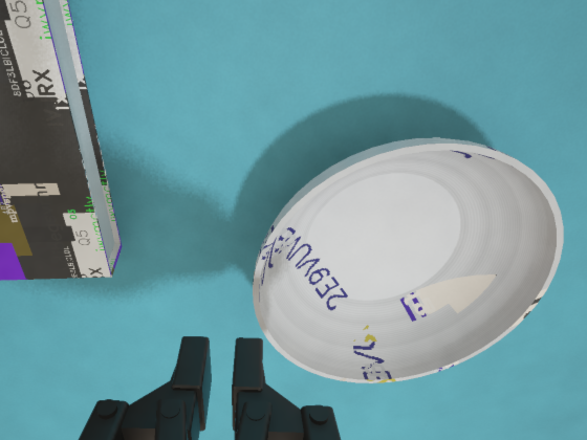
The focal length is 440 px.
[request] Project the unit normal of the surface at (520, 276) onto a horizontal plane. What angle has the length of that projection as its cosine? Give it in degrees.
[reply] 26
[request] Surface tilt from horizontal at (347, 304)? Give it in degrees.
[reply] 34
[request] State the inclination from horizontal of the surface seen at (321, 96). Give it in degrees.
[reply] 0
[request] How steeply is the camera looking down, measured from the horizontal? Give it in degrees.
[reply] 57
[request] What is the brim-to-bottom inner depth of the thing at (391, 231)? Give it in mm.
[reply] 25
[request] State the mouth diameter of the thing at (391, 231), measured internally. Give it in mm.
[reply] 95
